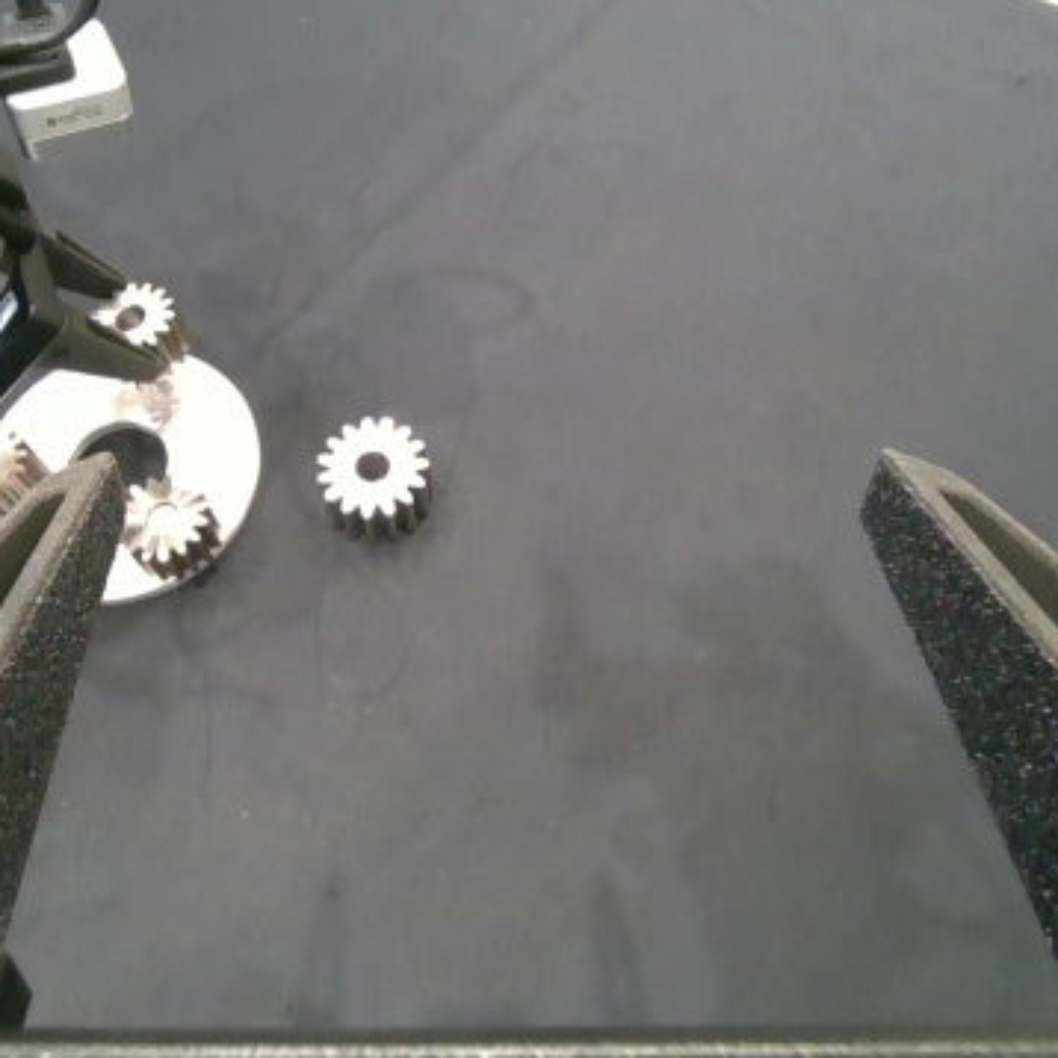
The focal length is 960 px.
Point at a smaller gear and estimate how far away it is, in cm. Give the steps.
Position in the image: (376, 468)
Opposite edges: (373, 421), (373, 536)
Size in pixels = 536 - 421 = 115 px
Actual size ~ 5.4 cm
Depth = focal length * actual size / size in pixels = 960 * 5.4 / 115 = 45.1 cm
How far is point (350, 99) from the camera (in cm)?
57.9
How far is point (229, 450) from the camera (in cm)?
47.2
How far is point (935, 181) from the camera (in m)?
0.518
